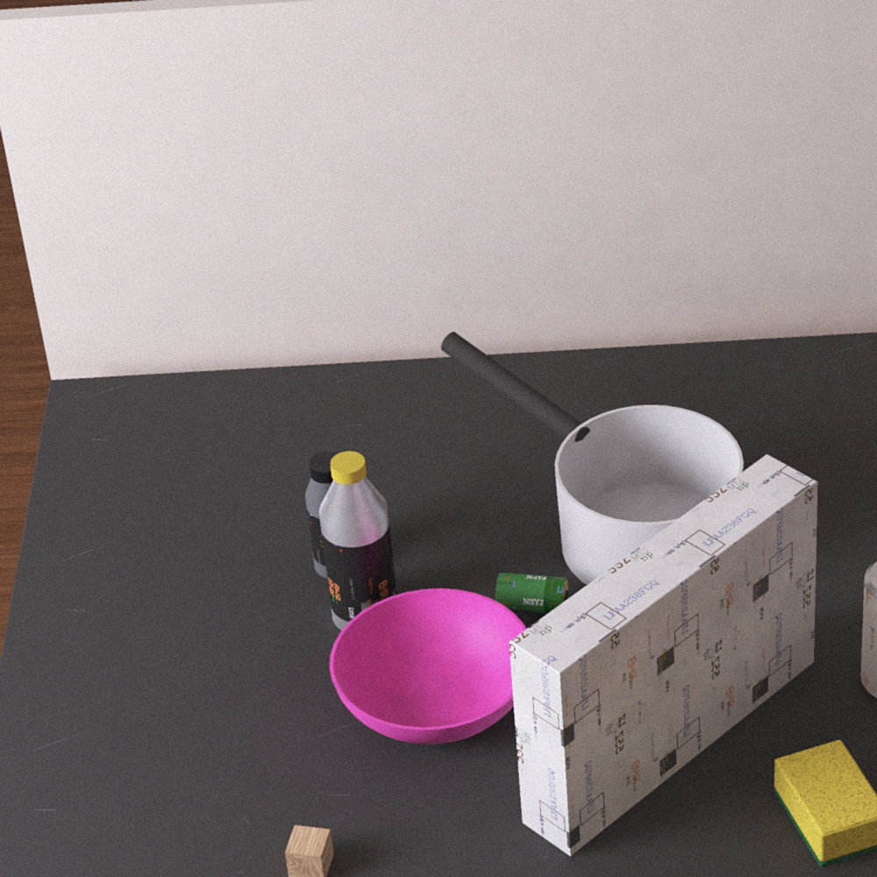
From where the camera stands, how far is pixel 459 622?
2.41m

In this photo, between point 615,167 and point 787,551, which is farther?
point 615,167

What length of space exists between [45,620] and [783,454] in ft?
2.35

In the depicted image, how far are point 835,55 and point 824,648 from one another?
591 millimetres

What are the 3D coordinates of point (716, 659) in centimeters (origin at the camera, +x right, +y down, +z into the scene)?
(23.1, 18.3, 225.9)

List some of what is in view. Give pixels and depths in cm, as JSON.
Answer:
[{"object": "bowl", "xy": [427, 665], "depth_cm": 240.6}, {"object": "box", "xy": [665, 652], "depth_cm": 219.5}]

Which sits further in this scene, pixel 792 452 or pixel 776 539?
pixel 792 452

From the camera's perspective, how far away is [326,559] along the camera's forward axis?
2416 millimetres

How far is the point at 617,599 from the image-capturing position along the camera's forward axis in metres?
2.16

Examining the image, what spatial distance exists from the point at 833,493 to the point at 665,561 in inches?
16.42

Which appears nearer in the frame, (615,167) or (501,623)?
(501,623)

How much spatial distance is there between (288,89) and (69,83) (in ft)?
0.69

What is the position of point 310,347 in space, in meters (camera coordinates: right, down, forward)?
(-0.133, -0.094, 2.822)

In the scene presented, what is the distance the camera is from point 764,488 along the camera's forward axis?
225.1 cm

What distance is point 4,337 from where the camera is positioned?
4283mm

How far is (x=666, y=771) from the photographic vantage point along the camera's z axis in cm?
227.8

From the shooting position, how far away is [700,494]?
256.3 cm

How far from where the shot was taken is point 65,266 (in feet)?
9.05
